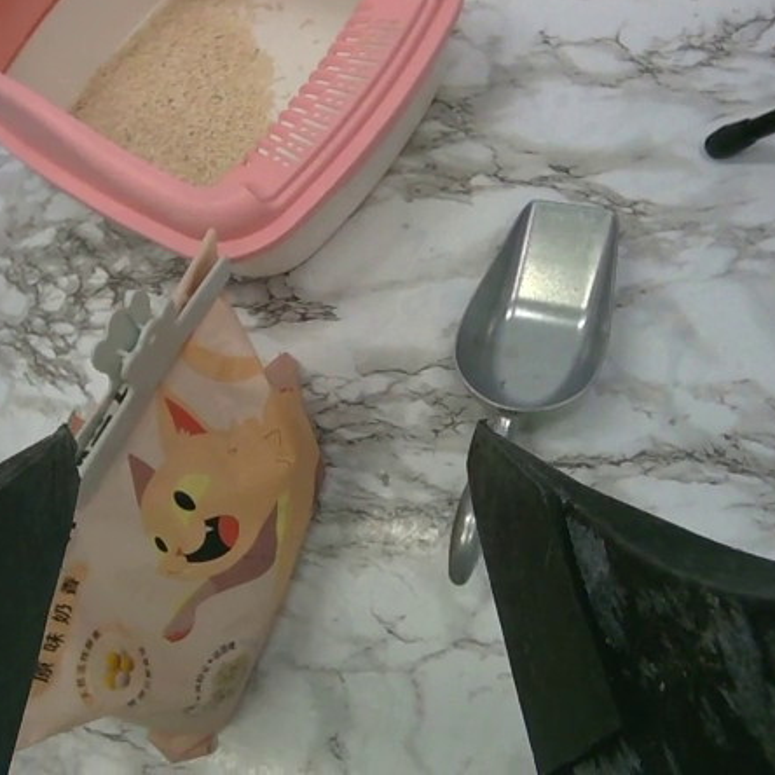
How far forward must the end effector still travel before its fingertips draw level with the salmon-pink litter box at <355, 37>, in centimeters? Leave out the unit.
37.0

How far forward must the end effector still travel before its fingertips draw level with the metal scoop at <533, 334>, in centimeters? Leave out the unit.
20.2

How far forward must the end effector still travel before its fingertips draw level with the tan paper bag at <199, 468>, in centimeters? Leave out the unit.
10.1

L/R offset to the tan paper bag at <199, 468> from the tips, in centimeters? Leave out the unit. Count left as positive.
4.4

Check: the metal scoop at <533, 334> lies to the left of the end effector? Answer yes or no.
no

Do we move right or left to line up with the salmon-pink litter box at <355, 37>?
right

